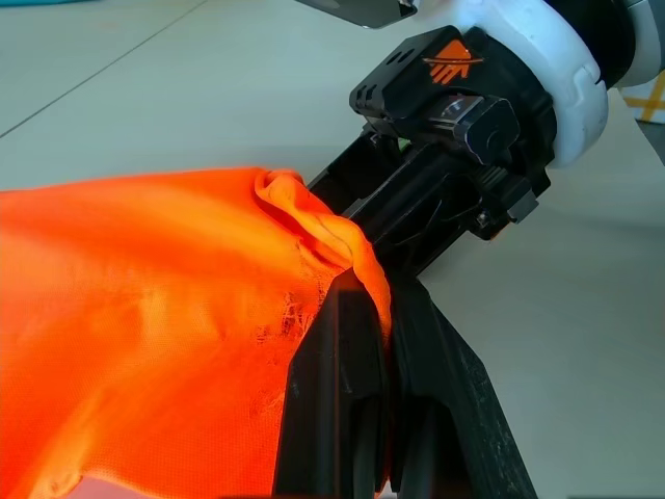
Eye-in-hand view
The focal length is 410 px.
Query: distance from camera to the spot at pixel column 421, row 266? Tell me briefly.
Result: From the lens, the spot at pixel column 421, row 266 is about 4.8 in away.
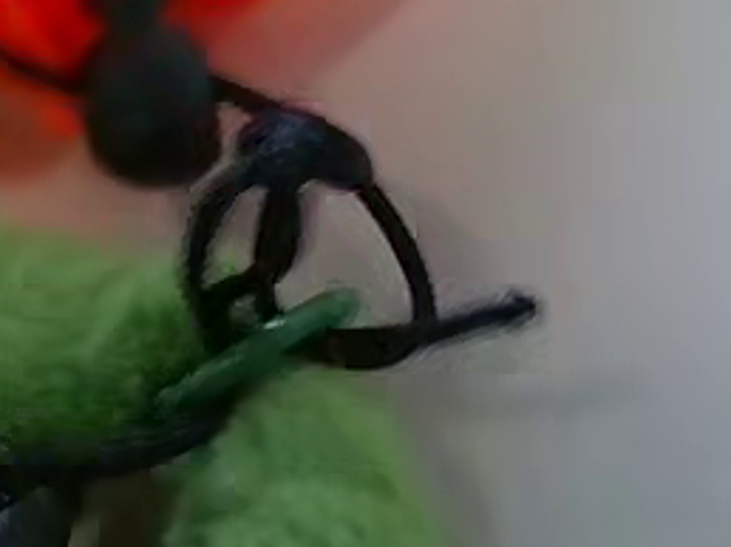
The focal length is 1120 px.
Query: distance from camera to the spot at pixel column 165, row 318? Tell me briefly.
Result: From the lens, the spot at pixel column 165, row 318 is about 3.7 in away.
